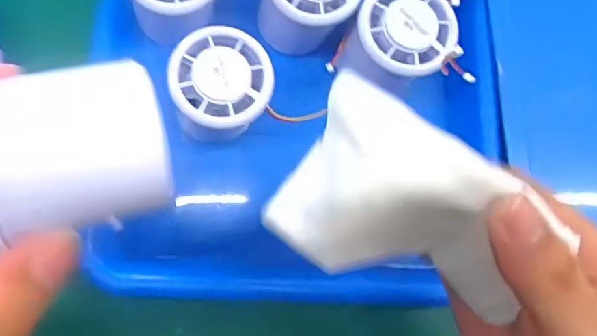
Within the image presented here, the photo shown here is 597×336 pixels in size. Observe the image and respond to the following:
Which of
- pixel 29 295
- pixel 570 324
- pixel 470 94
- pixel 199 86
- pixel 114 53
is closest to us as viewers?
pixel 29 295

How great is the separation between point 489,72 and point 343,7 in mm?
105

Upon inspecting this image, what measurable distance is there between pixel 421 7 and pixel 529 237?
0.518 feet

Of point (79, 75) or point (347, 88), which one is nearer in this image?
point (79, 75)

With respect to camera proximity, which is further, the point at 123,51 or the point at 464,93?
the point at 464,93

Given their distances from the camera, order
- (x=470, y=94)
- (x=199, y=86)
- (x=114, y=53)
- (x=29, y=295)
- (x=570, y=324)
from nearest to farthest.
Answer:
(x=29, y=295) < (x=570, y=324) < (x=199, y=86) < (x=114, y=53) < (x=470, y=94)

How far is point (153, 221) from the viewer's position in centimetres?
28.5

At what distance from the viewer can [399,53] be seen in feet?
0.94

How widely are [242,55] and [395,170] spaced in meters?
0.12

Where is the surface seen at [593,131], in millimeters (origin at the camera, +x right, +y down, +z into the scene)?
(337, -43, 644)

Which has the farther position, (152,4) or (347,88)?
(152,4)

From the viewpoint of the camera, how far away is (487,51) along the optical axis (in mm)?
330

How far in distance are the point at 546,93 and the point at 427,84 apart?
416 millimetres

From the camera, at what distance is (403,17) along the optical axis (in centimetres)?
28.7

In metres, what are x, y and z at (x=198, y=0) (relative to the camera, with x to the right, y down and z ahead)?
(-0.057, -0.094, 0.268)

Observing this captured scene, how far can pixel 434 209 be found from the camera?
19.1 cm

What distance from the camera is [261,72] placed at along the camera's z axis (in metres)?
0.27

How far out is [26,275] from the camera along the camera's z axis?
0.428ft

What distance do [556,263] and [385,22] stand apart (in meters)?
0.16

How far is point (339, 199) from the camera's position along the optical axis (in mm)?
202

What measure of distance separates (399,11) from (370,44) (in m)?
0.03

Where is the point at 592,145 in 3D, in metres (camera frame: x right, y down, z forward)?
(0.342, -0.028, 0.655)

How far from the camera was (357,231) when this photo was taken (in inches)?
7.88
